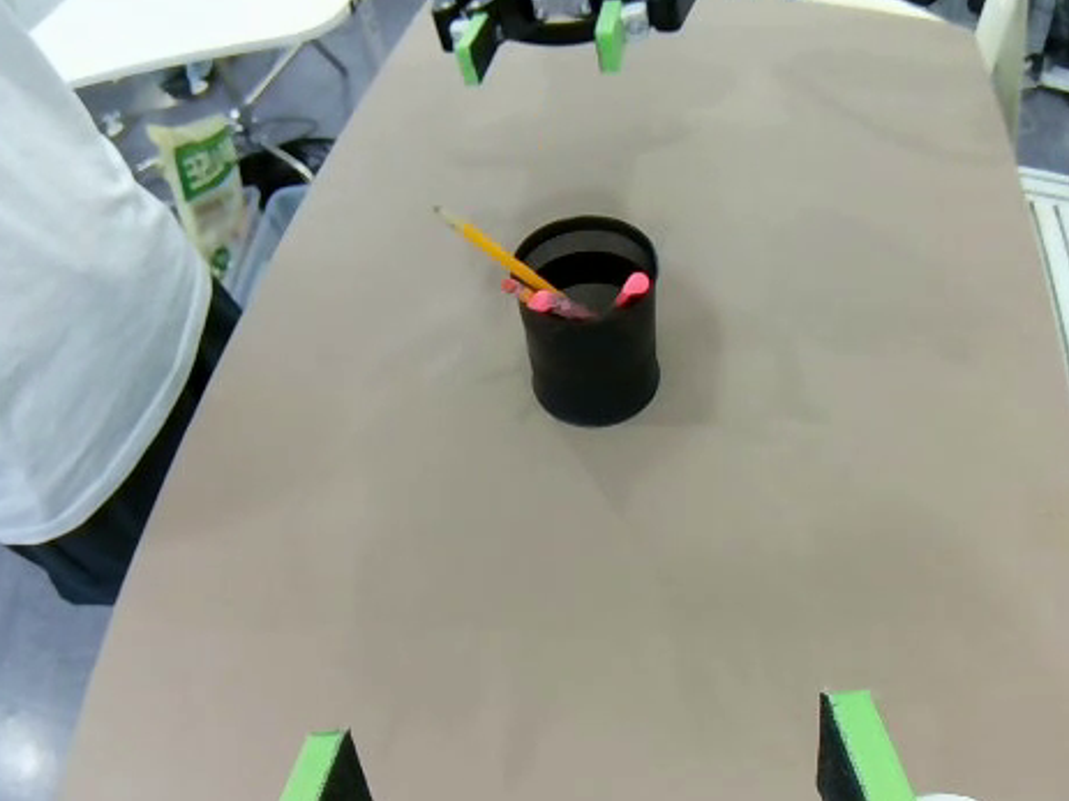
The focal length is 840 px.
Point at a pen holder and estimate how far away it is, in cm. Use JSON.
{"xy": [599, 372], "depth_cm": 47.3}
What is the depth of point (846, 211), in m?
0.60
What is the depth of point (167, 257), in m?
0.67
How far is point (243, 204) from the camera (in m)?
1.80
